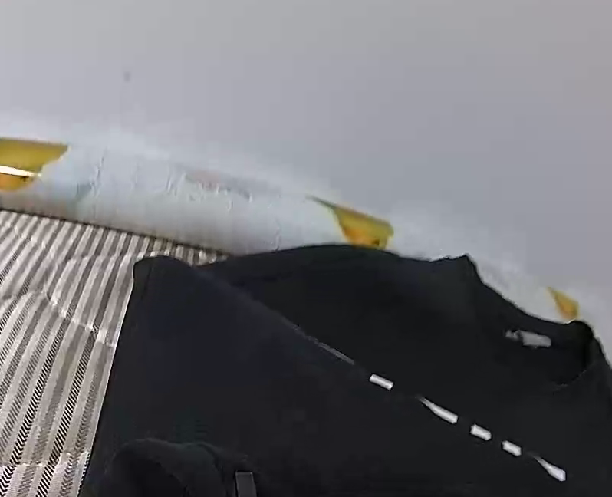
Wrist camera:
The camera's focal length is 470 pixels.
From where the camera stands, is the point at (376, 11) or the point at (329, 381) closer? point at (329, 381)
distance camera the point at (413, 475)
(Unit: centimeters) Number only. 16.3
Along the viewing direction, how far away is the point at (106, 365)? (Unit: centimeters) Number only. 19.7
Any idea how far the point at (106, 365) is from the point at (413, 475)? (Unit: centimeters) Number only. 14.4
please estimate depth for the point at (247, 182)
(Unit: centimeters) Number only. 32.6
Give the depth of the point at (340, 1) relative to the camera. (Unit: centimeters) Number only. 29.8
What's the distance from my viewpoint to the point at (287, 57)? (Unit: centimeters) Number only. 31.1
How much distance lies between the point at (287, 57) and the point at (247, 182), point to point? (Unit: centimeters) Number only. 9.5
